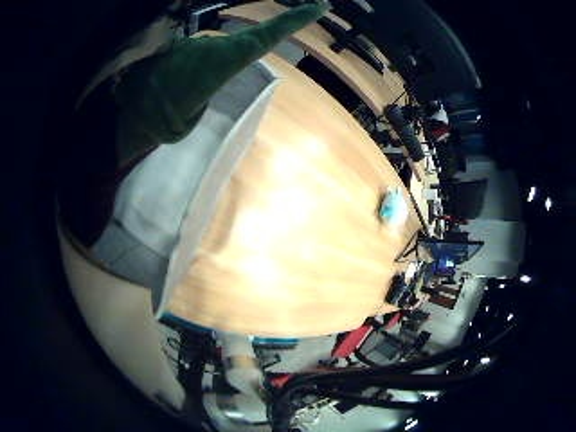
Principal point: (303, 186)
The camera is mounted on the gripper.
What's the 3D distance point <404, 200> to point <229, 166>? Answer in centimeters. Approx. 53.7 cm.
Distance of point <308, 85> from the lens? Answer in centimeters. Approx. 33.6 cm.
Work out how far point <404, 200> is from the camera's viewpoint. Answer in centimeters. Approx. 41.4 cm.
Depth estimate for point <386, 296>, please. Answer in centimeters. Approx. 63.1 cm.
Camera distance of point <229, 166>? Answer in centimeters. Approx. 19.3 cm.
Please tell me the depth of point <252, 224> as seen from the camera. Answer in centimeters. Approx. 27.3 cm.
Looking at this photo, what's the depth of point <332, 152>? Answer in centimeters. Approx. 36.7 cm.
